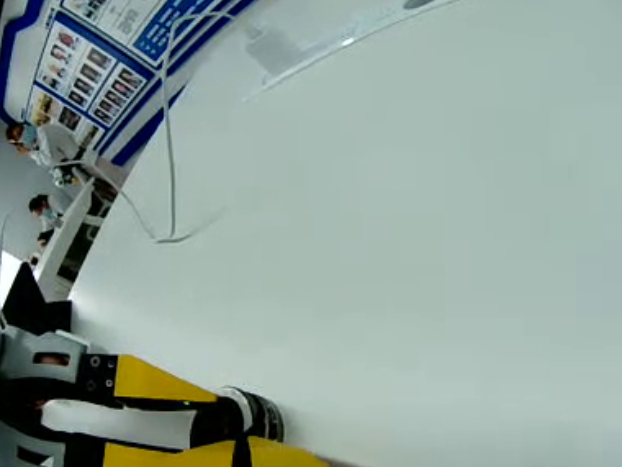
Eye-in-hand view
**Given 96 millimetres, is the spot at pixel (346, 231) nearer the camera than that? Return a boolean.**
False

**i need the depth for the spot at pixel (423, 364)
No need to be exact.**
~11 centimetres.

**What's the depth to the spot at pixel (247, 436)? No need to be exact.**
~11 centimetres.

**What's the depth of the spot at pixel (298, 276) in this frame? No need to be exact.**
~18 centimetres.

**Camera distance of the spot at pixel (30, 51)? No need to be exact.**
~199 centimetres.

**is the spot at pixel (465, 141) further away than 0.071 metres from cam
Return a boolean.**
True

